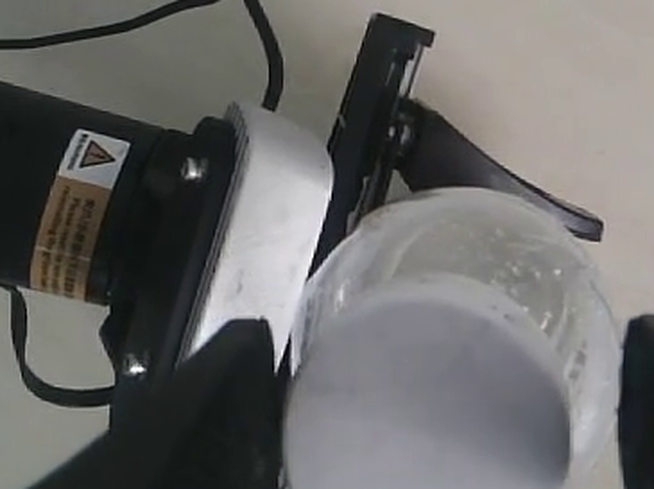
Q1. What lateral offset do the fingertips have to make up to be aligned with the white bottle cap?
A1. Left: 0.3 cm.

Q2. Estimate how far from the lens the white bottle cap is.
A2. Approx. 11.1 cm.

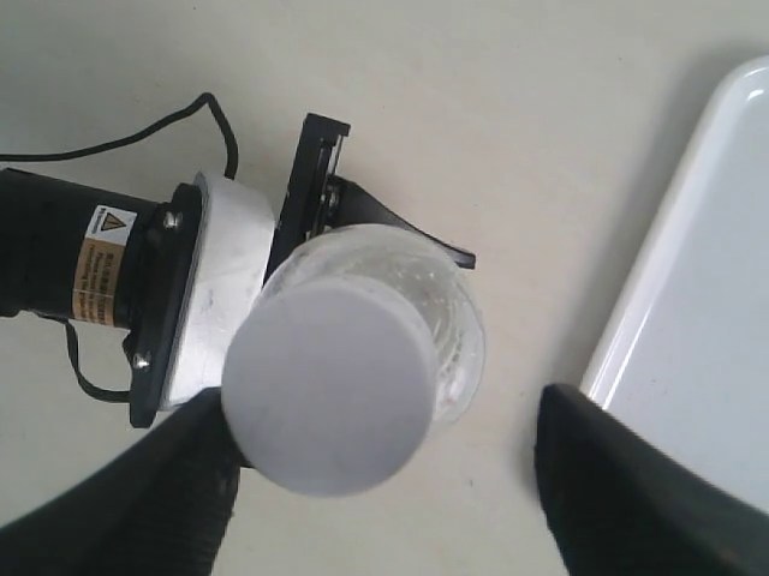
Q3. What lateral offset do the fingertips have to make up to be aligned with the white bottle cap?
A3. Left: 1.0 cm.

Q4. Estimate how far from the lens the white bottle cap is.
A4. Approx. 10.1 cm.

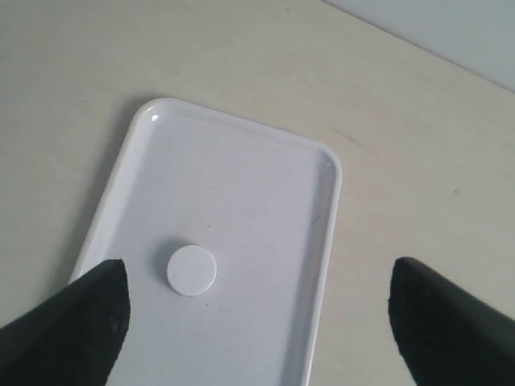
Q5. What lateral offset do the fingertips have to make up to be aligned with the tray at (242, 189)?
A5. Left: 1.1 cm.

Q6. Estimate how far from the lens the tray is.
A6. Approx. 34.8 cm.

